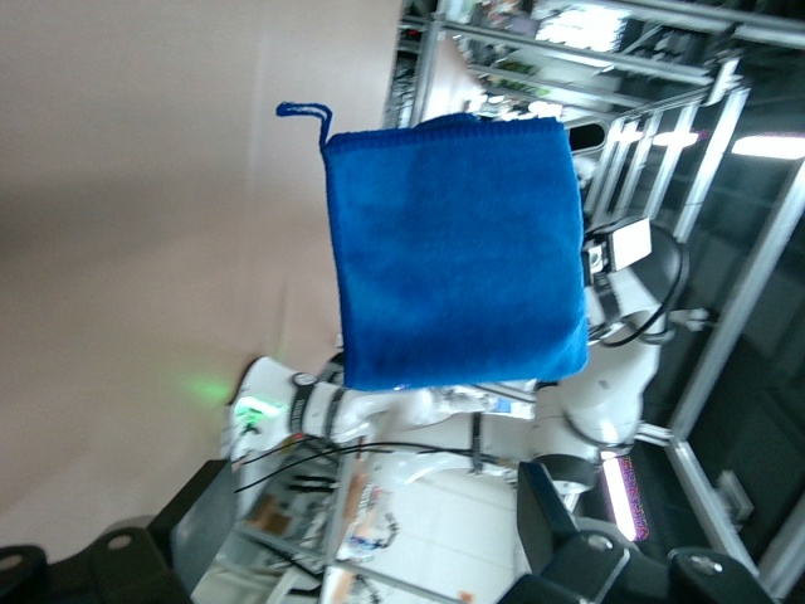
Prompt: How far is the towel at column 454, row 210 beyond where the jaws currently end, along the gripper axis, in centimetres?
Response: 5.2 centimetres

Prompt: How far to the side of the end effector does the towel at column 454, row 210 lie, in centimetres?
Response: Right: 3.1 centimetres

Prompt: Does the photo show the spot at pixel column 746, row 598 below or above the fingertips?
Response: Below

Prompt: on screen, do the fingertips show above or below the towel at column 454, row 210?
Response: Below

